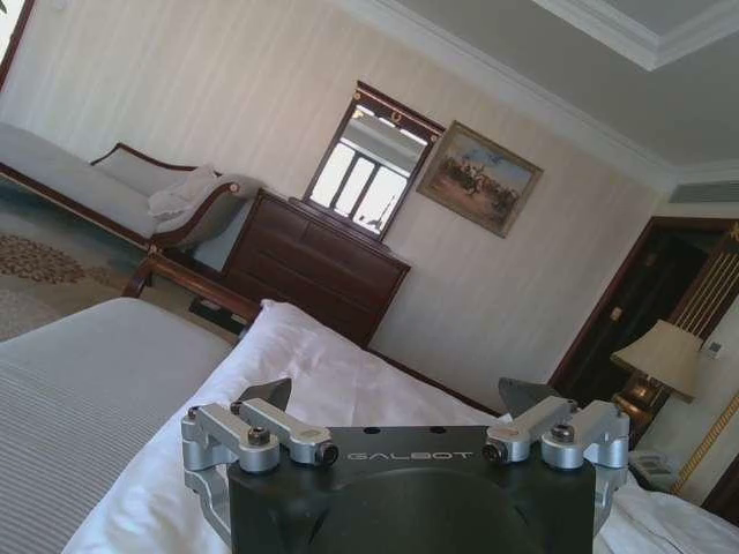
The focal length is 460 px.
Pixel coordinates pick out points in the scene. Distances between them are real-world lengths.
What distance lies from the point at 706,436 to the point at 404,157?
8.241ft

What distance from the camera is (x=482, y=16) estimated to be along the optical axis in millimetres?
2825

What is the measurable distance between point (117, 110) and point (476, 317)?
125.00 inches

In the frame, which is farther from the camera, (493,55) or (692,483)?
(493,55)

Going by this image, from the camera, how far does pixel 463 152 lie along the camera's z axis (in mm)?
3458

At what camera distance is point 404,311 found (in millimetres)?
3663

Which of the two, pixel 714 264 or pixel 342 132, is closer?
pixel 714 264

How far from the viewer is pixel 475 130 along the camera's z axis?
11.271 ft

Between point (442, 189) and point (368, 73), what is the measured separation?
3.353 ft

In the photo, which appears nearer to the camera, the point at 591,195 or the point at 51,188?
the point at 51,188

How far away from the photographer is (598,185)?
3.525 meters

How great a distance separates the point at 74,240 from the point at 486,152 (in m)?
2.930

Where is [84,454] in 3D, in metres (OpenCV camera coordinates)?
(-0.539, 0.324, 0.850)

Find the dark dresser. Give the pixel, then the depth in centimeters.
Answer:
(311, 261), 311.0 centimeters

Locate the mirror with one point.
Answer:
(370, 174)

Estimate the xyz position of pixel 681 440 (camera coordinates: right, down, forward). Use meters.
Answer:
(1.615, 0.822, 2.343)

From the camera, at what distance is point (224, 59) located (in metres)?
3.322

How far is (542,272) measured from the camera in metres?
3.632

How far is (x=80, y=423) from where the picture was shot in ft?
2.991
